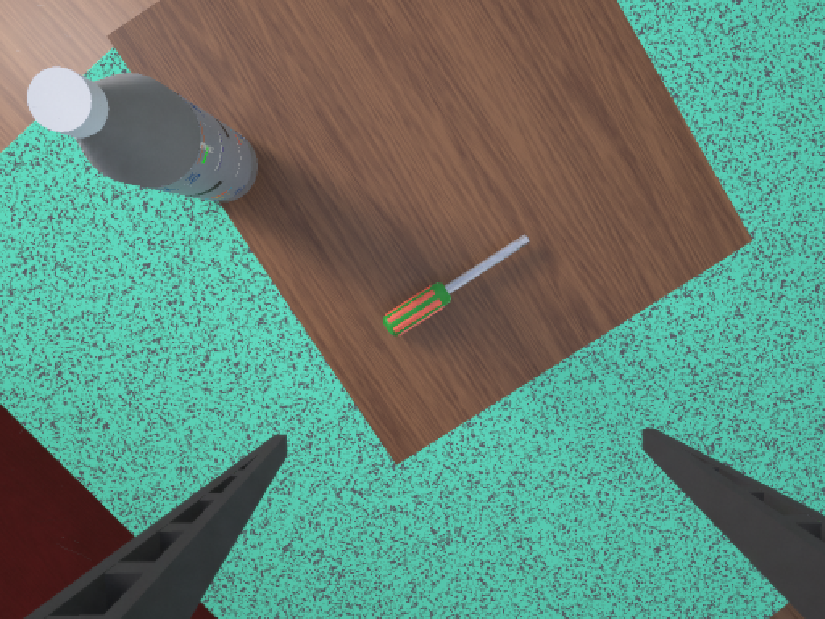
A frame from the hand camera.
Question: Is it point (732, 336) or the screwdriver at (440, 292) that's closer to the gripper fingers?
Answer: The screwdriver at (440, 292)

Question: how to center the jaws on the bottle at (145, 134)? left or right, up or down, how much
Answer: Left: 0.17 metres; up: 0.12 metres

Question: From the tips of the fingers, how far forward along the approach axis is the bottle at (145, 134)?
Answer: 0.13 metres

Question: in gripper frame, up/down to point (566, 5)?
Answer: Up: 0.27 metres

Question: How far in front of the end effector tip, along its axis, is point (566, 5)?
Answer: 0.30 metres

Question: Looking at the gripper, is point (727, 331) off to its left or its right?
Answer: Right

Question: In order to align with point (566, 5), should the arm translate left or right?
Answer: Right

